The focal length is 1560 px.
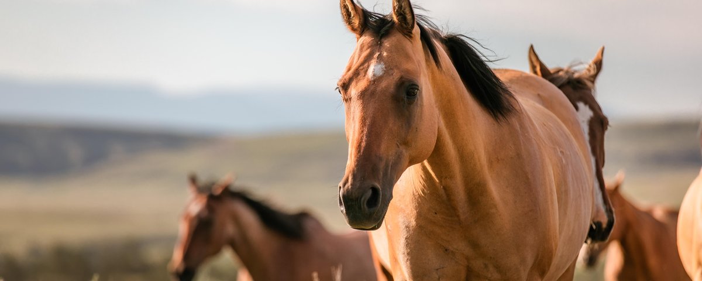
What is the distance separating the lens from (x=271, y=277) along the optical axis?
18.1 m

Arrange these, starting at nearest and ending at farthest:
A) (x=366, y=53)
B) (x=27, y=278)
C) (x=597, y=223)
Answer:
(x=366, y=53), (x=597, y=223), (x=27, y=278)

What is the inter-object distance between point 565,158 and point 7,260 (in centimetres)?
2401

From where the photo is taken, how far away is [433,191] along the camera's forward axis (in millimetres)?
6902

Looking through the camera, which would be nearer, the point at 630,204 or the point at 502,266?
the point at 502,266

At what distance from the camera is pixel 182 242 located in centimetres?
1766

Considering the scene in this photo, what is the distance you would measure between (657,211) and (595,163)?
352 inches

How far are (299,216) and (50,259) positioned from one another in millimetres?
15409

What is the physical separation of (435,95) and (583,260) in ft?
37.6

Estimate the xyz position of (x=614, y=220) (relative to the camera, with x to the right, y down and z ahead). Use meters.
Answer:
(1.63, 0.50, 9.68)

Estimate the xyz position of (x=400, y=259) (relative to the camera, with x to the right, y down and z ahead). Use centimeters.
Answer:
(23, 55, 724)

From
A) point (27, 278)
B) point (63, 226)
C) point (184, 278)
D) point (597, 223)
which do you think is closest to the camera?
point (597, 223)

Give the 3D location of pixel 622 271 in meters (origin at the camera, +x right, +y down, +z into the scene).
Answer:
(2.98, 1.44, 17.14)

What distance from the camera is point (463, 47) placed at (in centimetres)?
737

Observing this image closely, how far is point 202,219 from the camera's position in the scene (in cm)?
1780

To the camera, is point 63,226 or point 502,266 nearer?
point 502,266

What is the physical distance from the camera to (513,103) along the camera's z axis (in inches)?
299

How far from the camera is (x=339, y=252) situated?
18281 mm

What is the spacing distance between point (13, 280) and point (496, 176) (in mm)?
24258

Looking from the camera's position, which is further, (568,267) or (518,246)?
(568,267)

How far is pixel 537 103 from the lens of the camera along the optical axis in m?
9.41

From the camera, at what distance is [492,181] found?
6977 mm

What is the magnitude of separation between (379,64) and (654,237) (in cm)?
1177
